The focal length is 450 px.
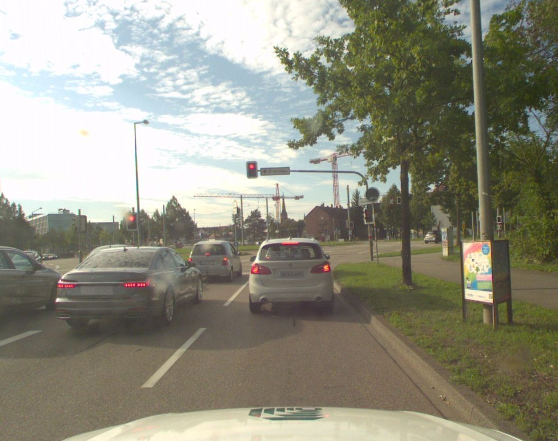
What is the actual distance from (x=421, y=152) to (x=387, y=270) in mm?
5542

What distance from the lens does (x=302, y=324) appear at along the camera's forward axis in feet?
25.9

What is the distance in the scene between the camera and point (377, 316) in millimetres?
7664

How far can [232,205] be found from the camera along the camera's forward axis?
1667 inches

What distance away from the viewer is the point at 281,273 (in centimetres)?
902

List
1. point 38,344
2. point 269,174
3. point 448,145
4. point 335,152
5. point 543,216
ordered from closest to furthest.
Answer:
point 38,344 → point 335,152 → point 448,145 → point 543,216 → point 269,174

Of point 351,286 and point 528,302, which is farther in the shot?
point 351,286

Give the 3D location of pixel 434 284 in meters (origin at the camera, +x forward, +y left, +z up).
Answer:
(11.38, -3.96, -1.63)

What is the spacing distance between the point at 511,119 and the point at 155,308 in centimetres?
732

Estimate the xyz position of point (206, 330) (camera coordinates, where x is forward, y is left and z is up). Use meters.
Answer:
(7.63, 1.25, -1.87)

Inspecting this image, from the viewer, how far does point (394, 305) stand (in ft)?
28.1

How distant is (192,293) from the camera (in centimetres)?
1171

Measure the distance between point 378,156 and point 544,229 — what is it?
5.56m

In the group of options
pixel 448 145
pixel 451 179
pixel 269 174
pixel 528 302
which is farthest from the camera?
pixel 451 179

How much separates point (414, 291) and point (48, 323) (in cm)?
778

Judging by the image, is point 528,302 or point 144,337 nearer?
point 144,337

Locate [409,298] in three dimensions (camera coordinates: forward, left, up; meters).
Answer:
(9.35, -2.75, -1.63)

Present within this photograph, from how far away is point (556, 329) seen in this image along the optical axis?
5.90m

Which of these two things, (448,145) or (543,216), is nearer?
(448,145)

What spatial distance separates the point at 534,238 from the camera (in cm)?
1317

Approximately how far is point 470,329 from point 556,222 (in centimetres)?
896

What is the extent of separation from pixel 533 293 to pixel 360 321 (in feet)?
13.3

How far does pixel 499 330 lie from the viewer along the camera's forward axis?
6050mm
